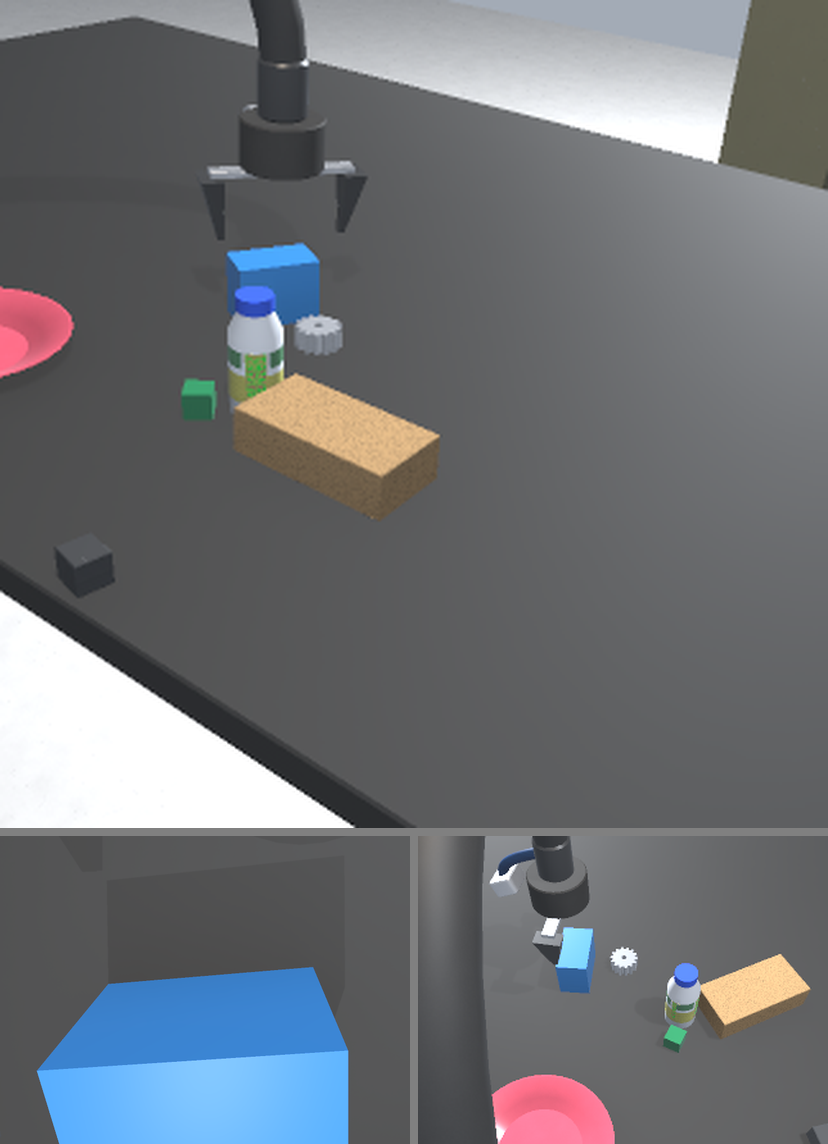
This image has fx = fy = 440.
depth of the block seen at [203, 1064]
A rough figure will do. roughly 105 millimetres
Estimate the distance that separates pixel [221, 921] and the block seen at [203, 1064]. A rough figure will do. roughly 63 millimetres
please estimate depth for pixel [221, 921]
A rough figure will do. roughly 153 millimetres
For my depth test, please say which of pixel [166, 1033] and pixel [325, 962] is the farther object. pixel [325, 962]
